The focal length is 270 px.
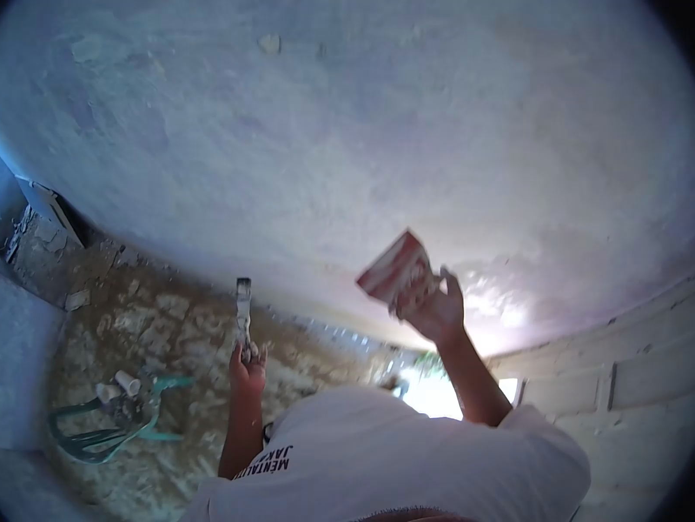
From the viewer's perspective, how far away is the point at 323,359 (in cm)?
143.2

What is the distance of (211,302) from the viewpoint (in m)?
1.495

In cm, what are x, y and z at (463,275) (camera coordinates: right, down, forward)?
(29.0, 3.5, 62.4)

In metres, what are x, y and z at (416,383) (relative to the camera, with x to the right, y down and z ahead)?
(0.414, 0.712, 1.411)

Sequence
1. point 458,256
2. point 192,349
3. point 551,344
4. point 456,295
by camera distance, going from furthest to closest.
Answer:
point 192,349
point 551,344
point 458,256
point 456,295

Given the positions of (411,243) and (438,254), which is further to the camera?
(438,254)

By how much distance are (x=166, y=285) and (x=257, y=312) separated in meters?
0.709

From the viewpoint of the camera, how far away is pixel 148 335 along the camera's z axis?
1.314 metres

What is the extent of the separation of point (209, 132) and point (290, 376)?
4.211 feet

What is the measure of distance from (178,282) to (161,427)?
3.162ft

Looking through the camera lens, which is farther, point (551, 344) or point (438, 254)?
point (551, 344)

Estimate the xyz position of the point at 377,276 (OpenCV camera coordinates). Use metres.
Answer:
(0.049, 0.024, 0.428)

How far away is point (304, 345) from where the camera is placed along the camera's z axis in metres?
1.440

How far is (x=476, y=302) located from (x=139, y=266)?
204.1 cm

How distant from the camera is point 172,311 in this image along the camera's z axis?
4.636ft

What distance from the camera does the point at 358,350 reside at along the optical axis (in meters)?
1.473

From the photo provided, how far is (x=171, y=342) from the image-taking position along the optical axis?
4.359ft

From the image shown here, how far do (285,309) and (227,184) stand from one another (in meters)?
0.994

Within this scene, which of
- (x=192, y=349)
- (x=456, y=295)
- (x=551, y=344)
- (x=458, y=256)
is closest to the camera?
(x=456, y=295)

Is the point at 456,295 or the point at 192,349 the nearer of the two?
the point at 456,295

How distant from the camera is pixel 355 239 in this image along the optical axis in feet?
2.084

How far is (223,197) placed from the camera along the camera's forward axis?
61.7cm

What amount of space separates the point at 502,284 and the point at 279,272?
76.8 centimetres
